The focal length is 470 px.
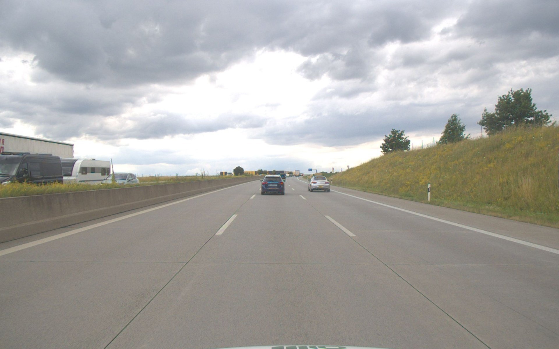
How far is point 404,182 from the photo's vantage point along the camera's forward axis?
153 feet

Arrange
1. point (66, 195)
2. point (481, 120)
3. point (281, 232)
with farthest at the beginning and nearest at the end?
point (481, 120) → point (66, 195) → point (281, 232)

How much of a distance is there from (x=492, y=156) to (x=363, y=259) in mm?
32058

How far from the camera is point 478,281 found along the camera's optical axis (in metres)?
6.90

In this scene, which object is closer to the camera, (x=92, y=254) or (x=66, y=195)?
(x=92, y=254)

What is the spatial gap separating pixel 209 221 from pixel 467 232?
7915 mm

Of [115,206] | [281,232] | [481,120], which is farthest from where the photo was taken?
[481,120]

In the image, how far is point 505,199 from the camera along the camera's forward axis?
83.7 ft

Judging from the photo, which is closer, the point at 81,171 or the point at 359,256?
the point at 359,256

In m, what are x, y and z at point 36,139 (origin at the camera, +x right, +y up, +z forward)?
(-18.64, 2.31, 35.34)

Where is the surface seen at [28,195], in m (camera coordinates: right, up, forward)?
(-6.48, -0.57, 11.90)

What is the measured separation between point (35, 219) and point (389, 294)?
30.8 ft

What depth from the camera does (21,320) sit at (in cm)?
488

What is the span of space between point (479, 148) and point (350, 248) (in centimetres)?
3613

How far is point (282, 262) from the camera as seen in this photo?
324 inches

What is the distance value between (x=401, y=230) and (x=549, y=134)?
27.0m

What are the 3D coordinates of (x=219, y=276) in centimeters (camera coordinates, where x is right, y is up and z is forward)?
(-96, -150, 705)

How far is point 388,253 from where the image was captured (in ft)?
30.7

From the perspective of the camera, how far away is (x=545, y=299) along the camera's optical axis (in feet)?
19.7

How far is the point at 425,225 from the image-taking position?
578 inches

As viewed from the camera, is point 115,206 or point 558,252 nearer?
point 558,252

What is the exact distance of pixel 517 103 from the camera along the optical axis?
53.7 metres

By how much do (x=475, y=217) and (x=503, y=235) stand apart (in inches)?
213
